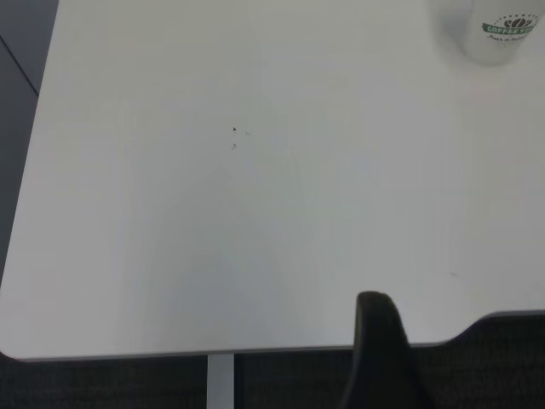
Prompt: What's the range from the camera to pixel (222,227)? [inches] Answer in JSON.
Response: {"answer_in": 20.3}

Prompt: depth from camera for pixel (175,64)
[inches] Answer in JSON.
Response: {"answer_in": 24.0}

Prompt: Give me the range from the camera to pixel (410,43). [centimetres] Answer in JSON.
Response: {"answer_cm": 61.8}

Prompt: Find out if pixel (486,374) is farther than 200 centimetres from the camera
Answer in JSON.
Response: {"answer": false}

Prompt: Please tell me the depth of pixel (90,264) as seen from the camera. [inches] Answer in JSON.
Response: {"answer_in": 19.7}

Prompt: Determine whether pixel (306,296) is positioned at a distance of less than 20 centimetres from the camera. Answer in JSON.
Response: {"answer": false}

